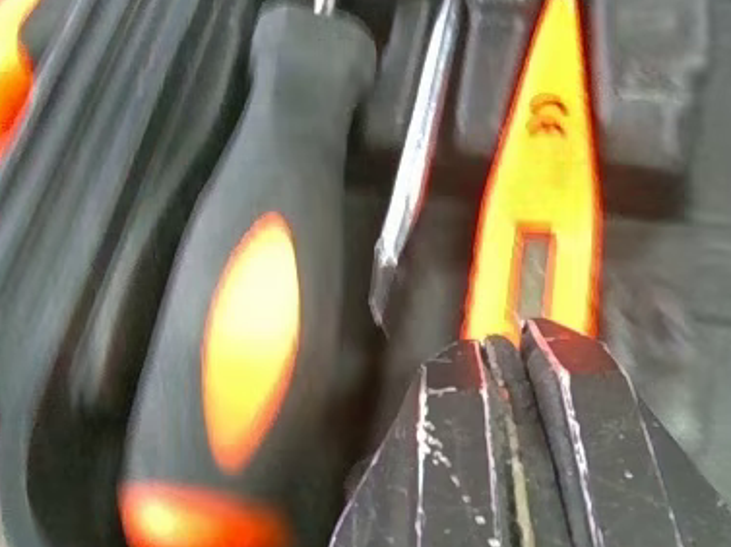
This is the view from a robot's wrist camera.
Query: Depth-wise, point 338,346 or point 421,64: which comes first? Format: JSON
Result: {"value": "point 338,346"}
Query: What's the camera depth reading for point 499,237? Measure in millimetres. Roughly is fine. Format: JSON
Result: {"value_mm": 113}
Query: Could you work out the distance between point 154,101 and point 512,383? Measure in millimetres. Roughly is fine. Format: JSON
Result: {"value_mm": 74}
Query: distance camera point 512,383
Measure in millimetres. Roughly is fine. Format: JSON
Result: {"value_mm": 85}
